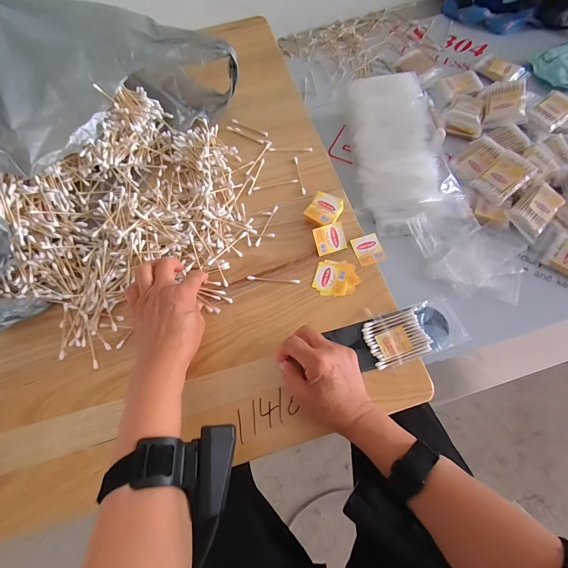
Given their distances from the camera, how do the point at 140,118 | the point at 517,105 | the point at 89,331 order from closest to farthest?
the point at 89,331 → the point at 140,118 → the point at 517,105

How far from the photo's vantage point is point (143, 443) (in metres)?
0.251

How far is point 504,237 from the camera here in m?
0.487

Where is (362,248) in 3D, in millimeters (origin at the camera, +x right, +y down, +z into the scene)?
(113, -50, 442)

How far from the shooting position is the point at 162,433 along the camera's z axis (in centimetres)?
26.6

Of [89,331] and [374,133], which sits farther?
[374,133]

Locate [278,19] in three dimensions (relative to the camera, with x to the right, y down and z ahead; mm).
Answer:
(-13, -617, 720)

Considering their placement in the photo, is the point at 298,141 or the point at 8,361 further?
the point at 298,141

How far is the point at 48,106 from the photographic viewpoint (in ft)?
1.415

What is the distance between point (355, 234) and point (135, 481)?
1.237 ft

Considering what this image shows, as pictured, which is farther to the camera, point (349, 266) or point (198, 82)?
point (198, 82)

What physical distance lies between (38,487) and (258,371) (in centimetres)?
27.5

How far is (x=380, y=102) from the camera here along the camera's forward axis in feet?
1.699

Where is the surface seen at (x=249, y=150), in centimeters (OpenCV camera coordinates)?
(-5.6, -22.0, 50.8)

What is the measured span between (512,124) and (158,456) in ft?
2.328

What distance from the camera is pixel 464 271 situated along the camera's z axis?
47.1cm

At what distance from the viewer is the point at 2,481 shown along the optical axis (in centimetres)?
35.0

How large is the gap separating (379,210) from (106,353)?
45.1 cm

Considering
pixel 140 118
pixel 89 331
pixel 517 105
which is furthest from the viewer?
pixel 517 105

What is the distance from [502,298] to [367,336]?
23.5 centimetres

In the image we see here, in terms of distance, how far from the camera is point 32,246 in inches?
16.63

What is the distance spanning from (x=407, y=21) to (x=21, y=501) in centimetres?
104.6

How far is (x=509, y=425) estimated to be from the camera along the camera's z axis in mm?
808
